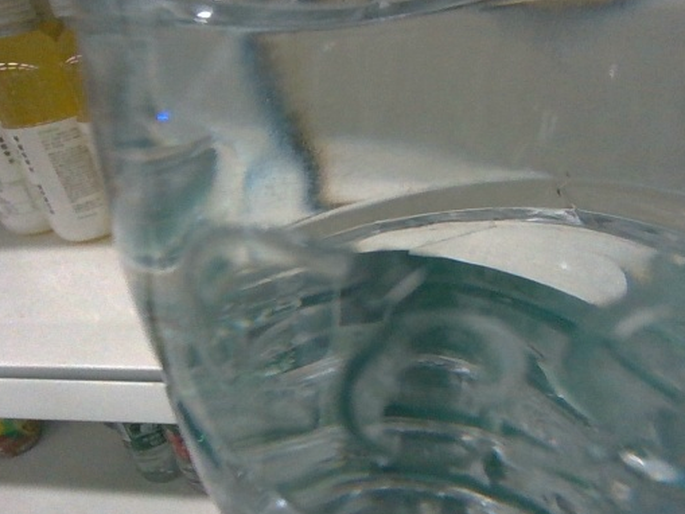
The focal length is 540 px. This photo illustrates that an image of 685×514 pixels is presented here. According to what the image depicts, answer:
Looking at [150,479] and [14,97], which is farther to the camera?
[150,479]

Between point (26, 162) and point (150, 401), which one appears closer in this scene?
point (150, 401)

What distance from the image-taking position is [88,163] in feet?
1.43

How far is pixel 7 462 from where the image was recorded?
0.67 meters

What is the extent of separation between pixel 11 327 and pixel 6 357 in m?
0.04

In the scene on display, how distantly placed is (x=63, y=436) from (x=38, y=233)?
0.32 metres

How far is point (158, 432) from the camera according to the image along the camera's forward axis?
1.837 feet

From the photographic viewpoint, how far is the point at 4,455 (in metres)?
0.66

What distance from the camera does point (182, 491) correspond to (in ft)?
1.92

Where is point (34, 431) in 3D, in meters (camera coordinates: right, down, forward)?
(-0.383, 0.218, 0.677)

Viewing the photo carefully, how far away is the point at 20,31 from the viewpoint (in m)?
0.40

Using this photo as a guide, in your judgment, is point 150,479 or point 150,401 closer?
point 150,401

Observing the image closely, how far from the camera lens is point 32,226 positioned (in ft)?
1.60

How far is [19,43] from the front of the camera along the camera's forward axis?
0.40m

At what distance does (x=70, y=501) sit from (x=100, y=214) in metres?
0.35

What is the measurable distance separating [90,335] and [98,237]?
0.14m

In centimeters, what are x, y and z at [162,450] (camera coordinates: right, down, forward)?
(-19.2, 20.7, 57.2)
